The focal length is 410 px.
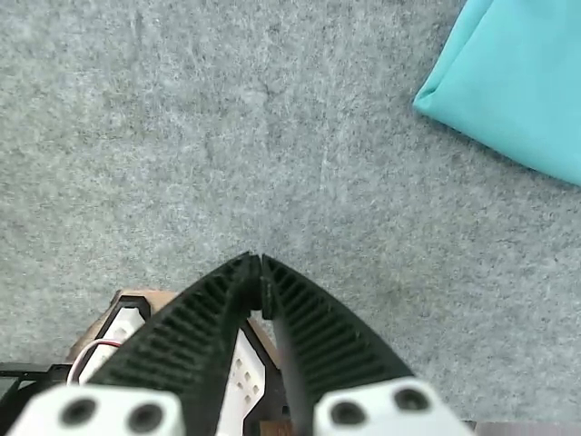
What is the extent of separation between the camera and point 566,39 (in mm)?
181

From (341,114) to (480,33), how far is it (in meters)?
0.071

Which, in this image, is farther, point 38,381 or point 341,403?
point 38,381

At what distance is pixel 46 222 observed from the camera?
0.226m

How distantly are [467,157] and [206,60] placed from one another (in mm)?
146

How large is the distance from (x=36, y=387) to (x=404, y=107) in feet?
0.889

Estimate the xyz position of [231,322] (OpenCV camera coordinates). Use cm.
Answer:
(-1.4, 2.9, 10.9)

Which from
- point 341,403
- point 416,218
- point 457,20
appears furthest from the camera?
point 416,218

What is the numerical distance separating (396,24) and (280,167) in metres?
0.090

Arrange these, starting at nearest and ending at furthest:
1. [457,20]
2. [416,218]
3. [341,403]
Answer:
[341,403] → [457,20] → [416,218]

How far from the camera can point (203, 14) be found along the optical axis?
7.70 inches

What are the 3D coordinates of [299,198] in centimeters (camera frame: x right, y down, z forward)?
(0.7, -0.8, 22.7)

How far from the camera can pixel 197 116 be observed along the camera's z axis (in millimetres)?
210

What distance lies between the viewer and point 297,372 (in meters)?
0.090

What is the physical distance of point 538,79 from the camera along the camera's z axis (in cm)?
18.7

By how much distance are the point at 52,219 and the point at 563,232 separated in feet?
0.948

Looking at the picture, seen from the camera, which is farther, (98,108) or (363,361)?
(98,108)

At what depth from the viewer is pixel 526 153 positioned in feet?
0.660

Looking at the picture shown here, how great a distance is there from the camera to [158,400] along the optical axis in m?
0.074

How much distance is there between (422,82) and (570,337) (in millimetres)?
193

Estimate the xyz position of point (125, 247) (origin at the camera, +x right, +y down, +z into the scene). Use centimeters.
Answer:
(-9.0, 1.9, 23.2)

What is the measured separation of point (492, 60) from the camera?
18.6 centimetres
